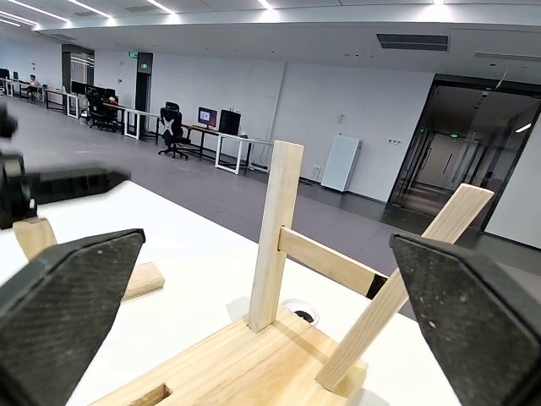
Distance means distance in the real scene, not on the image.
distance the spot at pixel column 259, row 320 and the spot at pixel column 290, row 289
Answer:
Around 0.143 m.
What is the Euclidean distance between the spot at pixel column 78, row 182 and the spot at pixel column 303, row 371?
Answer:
Straight line: 0.291 m.
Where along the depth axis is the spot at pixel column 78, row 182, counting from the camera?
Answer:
I'd say 0.249 m.
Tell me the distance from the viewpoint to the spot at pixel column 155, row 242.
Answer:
It's roughly 0.484 m from the lens.
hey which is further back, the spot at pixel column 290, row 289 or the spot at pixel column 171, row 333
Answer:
Looks like the spot at pixel column 290, row 289.
